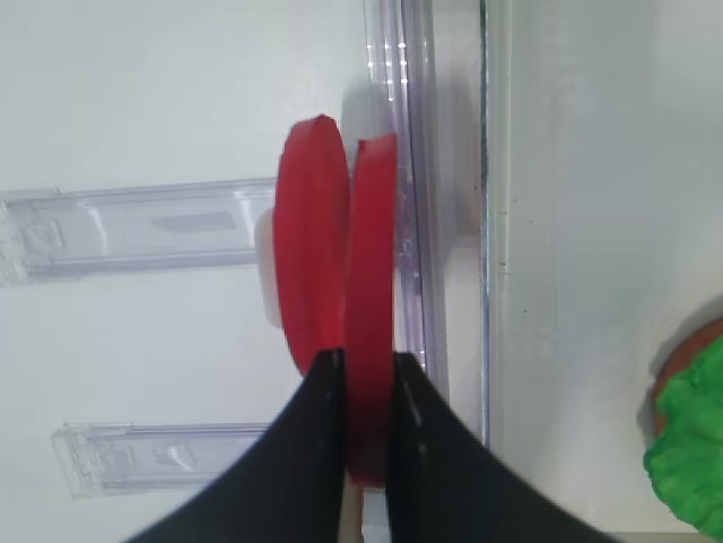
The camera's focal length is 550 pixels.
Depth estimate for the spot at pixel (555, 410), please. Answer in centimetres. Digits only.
23.6
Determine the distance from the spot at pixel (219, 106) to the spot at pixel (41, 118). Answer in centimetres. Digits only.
6.9
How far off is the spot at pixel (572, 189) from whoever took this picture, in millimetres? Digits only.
200
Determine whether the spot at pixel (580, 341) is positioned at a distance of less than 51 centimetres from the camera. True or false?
true
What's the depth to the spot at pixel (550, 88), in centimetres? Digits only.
18.8
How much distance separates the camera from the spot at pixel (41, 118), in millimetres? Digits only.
210
